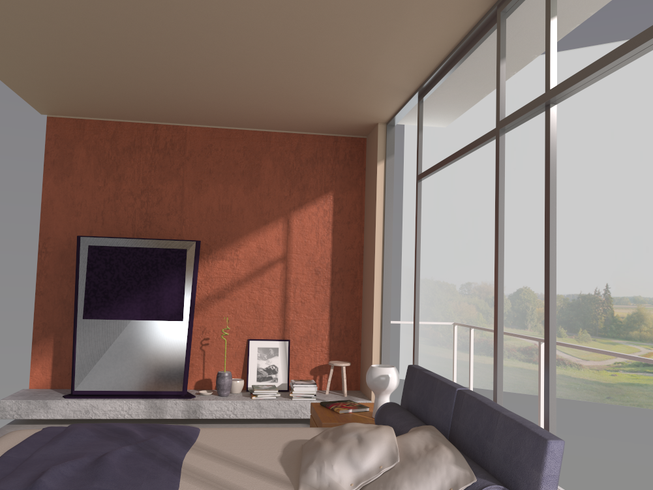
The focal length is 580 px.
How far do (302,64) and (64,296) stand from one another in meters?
3.58

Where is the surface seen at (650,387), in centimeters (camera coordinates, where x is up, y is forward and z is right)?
(-475, 1924, 1075)

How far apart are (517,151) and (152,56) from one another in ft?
64.7

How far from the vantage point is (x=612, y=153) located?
802 inches

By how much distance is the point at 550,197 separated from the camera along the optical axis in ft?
9.41

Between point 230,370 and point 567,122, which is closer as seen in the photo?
point 230,370

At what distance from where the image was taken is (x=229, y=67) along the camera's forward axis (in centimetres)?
466

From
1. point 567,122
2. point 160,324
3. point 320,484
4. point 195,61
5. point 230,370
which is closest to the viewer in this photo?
point 320,484

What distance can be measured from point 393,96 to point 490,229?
18.1 meters

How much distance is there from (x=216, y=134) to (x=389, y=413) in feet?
13.8

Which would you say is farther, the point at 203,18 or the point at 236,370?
the point at 236,370

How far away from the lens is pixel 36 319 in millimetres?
6034

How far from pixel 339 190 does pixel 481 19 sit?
312 cm

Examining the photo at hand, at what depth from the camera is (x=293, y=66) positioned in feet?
15.1

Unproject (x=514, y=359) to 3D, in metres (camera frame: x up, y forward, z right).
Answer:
(-4.28, 21.57, 7.00)

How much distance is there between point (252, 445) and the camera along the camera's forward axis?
10.1 ft

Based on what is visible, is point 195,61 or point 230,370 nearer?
point 195,61

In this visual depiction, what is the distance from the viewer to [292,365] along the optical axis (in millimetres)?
6384

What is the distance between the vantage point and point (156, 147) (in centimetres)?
632

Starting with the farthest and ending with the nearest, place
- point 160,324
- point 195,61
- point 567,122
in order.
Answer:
point 567,122, point 160,324, point 195,61

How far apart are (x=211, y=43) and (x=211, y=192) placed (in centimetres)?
240

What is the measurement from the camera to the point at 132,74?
4.87 meters

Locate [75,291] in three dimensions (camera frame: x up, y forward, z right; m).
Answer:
(-0.46, 5.73, -2.48)
